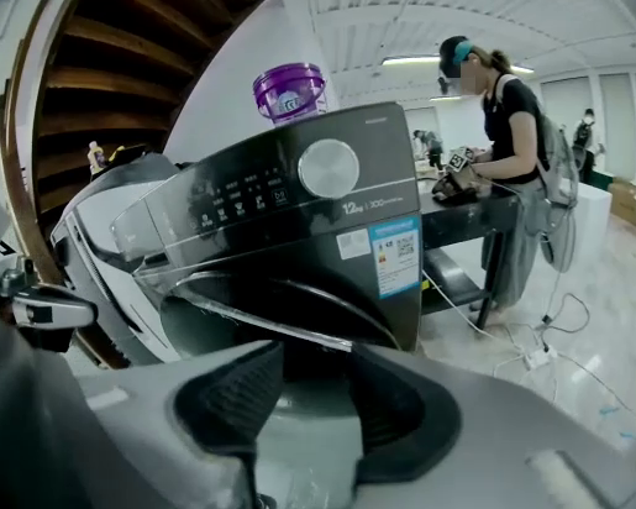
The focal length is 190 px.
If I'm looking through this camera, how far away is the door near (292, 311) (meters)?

Approximately 0.231 meters.

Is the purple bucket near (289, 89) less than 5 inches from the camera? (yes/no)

No.

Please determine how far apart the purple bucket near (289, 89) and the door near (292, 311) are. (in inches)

Approximately 16.0 inches.

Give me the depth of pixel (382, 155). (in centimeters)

Approximately 18.6 centimeters.

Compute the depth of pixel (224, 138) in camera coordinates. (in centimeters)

Approximately 142.1 centimeters.

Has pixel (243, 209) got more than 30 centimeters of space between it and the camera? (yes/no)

No.

